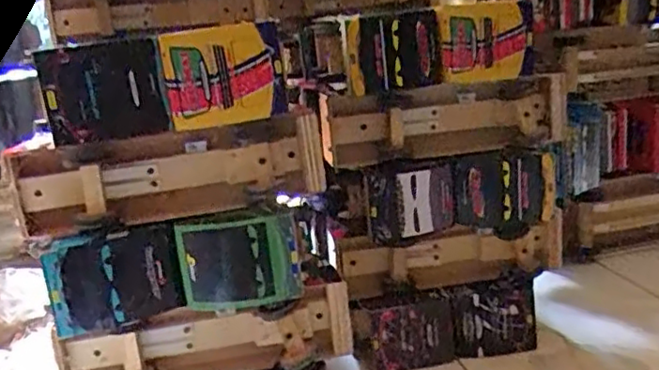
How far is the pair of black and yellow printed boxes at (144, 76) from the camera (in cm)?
67.5
